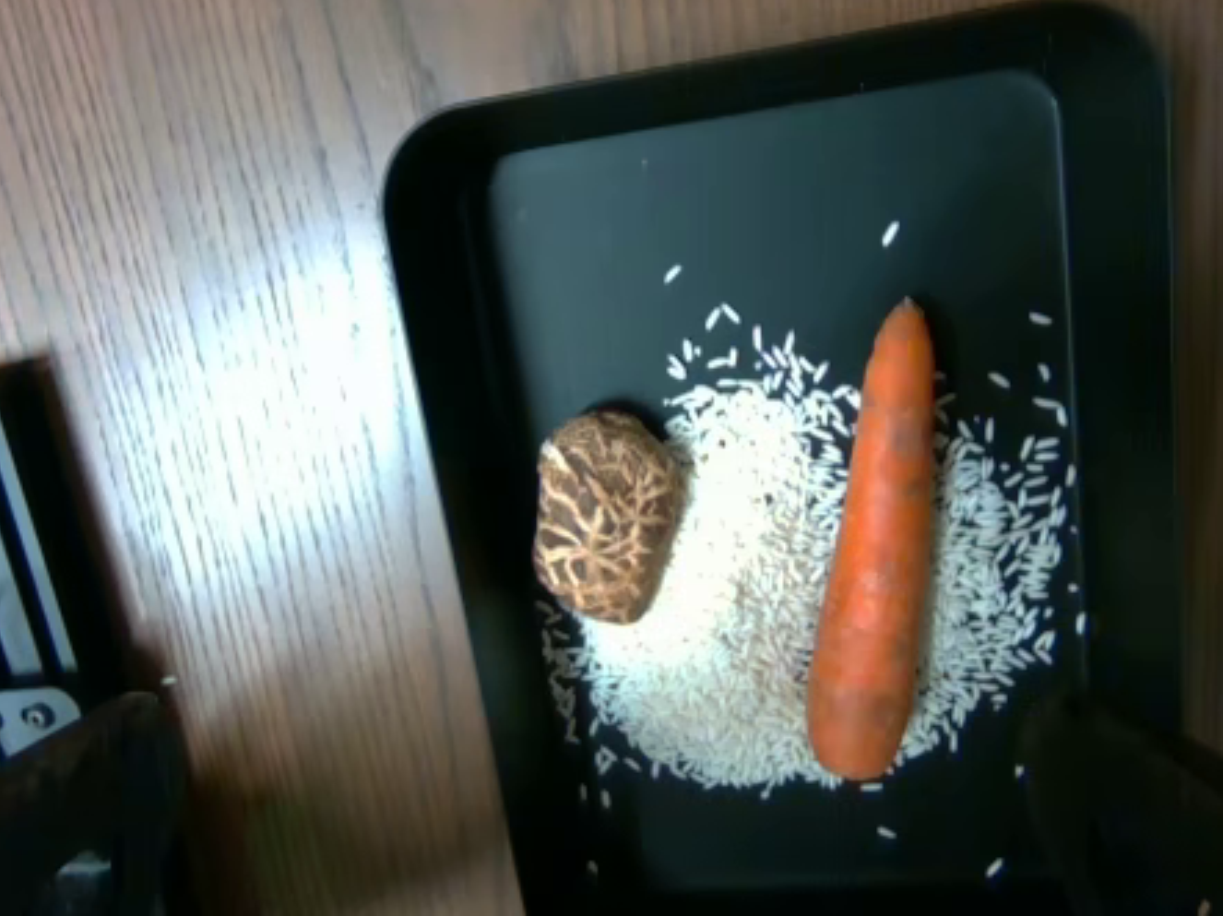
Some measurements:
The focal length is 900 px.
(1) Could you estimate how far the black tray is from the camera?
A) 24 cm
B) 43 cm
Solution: A
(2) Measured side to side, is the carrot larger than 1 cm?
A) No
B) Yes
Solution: B
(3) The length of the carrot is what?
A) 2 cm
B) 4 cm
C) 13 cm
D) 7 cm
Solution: C
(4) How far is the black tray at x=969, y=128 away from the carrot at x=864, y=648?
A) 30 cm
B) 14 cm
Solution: B
